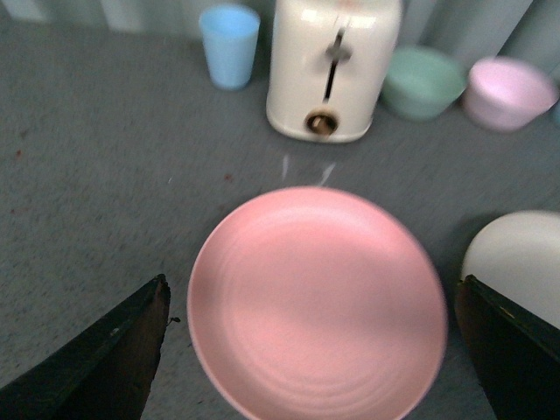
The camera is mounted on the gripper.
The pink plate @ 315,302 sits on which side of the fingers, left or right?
right
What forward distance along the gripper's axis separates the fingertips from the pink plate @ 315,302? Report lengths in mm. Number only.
165
